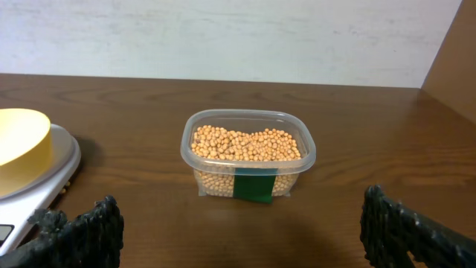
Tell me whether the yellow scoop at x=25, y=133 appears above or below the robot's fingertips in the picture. above
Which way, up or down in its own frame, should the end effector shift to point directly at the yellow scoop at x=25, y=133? down
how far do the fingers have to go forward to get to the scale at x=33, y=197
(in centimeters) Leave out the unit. 13.7
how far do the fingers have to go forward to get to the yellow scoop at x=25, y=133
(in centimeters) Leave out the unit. 18.6
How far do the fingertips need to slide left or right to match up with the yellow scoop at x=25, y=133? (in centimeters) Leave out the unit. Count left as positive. 25.3
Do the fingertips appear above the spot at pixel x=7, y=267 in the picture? yes
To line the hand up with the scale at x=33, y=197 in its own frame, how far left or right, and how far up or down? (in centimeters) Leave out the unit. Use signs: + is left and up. [22.4, -10.4]
